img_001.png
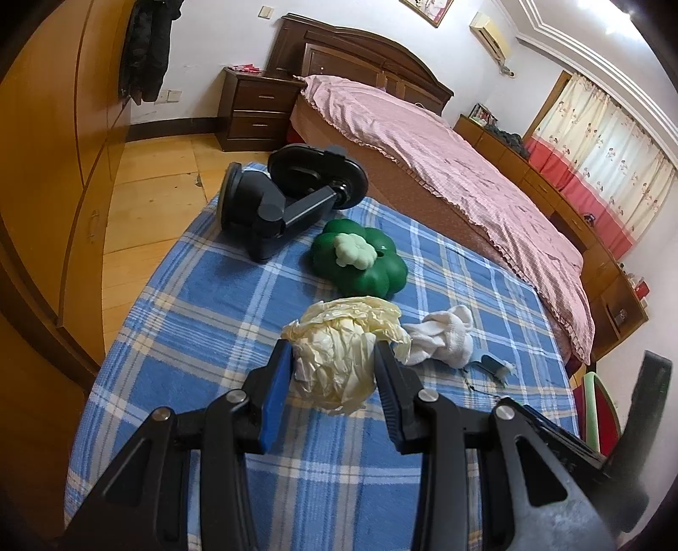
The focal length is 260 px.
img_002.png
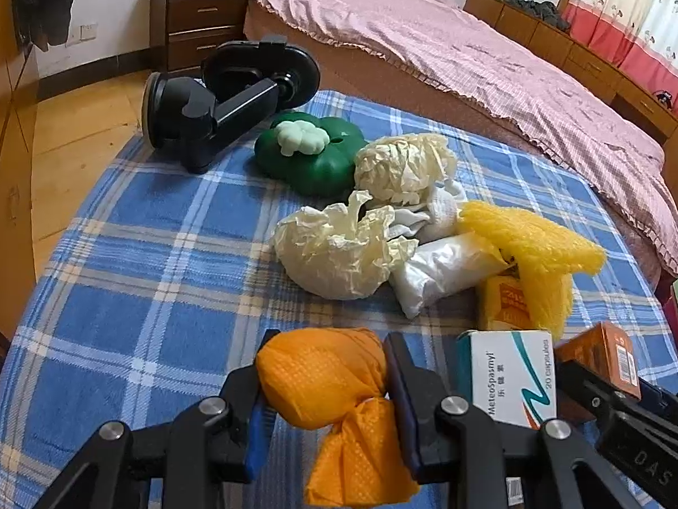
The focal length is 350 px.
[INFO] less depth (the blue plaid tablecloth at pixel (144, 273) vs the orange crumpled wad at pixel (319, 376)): the orange crumpled wad
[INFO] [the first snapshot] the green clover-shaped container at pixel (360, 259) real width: 8.8cm
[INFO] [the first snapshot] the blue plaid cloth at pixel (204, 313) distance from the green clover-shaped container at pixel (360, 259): 12.5cm
